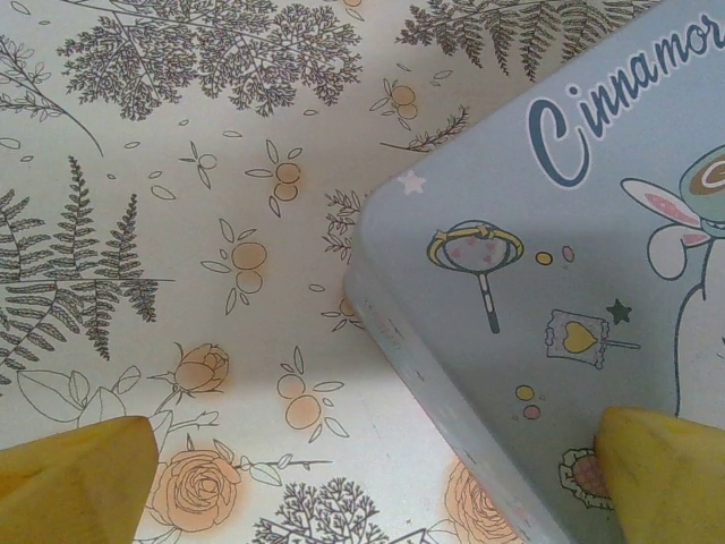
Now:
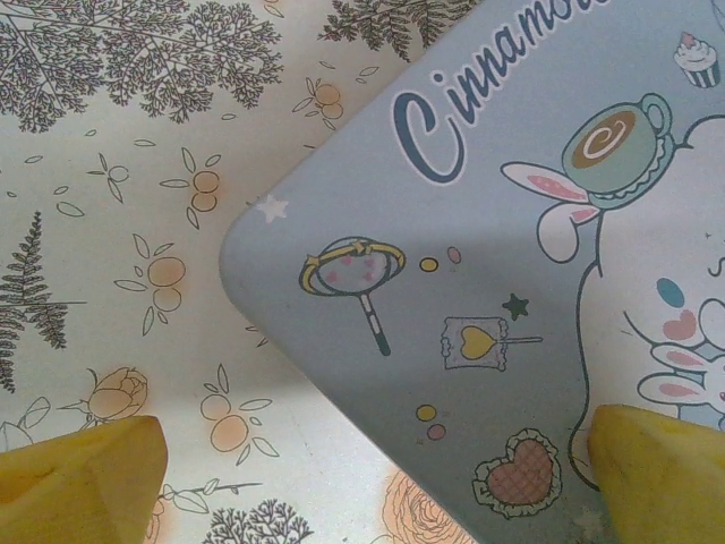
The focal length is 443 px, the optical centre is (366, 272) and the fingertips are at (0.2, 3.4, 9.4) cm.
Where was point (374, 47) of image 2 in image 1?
[448, 51]
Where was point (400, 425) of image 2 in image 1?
[500, 399]
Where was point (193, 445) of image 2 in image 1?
[269, 421]
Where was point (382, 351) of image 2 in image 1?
[492, 329]
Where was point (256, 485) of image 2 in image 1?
[327, 463]
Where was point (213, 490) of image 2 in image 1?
[286, 464]
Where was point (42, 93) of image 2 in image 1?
[141, 84]
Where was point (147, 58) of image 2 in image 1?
[237, 54]
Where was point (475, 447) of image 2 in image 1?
[565, 433]
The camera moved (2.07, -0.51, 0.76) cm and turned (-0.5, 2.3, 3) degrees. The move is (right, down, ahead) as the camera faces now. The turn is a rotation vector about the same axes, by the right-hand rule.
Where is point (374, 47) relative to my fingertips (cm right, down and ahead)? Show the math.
Match in image 1: (448, 51)
Lens distortion: small
Corrected for the turn = (448, 51) rotated by (0.5, -2.3, -3) degrees = (418, 44)
Parallax in x = 418 - 374 = 44 px
Pixels from centre = 418 - 366 = 52 px
Depth = (focal length × move right - pixels from centre × move ahead) / parallax = (443 × 2.07 - 52 × 0.76) / 44 = (917.01 - 39.52) / 44 = 877.49 / 44 = 19.9 cm
Right of the camera = (x - centre x) × depth / focal length = (374 - 366) × 19.9 / 443 = 0.4 cm
Down from the camera = (y - centre y) × depth / focal length = (47 - 272) × 19.9 / 443 = -10.1 cm
From the fingertips = (right, down, depth) - fingertips = (0.4, -10.1, 19.9) - (0.2, 3.4, 9.4) = (0.2, -13.5, 10.5) cm
Between the fingers? no
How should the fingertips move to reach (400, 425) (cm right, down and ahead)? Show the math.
Match in image 1: (500, 399)
Lens distortion: small
Corrected for the turn = (500, 399) rotated by (0.5, -2.3, -3) degrees = (487, 387)
Parallax in x = 487 - 400 = 87 px
Pixels from centre = 487 - 366 = 121 px
Depth = (focal length × move right - pixels from centre × move ahead) / parallax = (443 × 2.07 - 121 × 0.76) / 87 = (917.01 - 91.96) / 87 = 825.05 / 87 = 9.5 cm
Right of the camera = (x - centre x) × depth / focal length = (400 - 366) × 9.5 / 443 = 0.7 cm
Down from the camera = (y - centre y) × depth / focal length = (425 - 272) × 9.5 / 443 = 3.3 cm
From the fingertips = (right, down, depth) - fingertips = (0.7, 3.3, 9.5) - (0.2, 3.4, 9.4) = (0.5, -0.1, 0.1) cm
Between the fingers? yes
